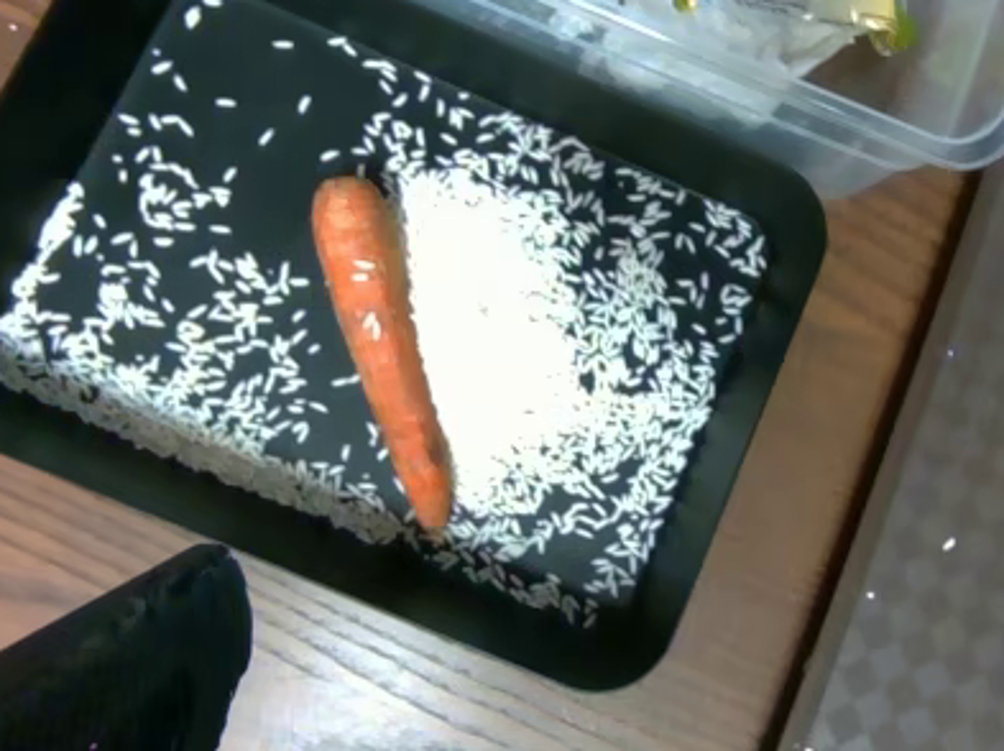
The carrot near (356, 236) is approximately 21 millimeters in width.
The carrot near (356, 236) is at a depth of 284 millimeters.
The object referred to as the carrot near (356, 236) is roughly 125 millimeters long.
